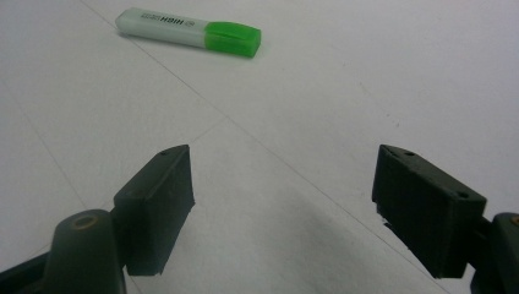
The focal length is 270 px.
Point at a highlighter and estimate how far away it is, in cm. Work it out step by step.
Location: (189, 32)
Endpoints: (117, 17), (260, 44)
Size in the image = sqrt((260 - 117)^2 + (44 - 17)^2) = 146 px
Physical size: about 12.0 cm
Depth = focal length * physical size / size in the image = 270 * 12.0 / 146 = 22.2 cm
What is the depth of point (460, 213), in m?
0.065
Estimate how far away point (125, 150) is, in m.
0.158
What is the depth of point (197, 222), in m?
0.133
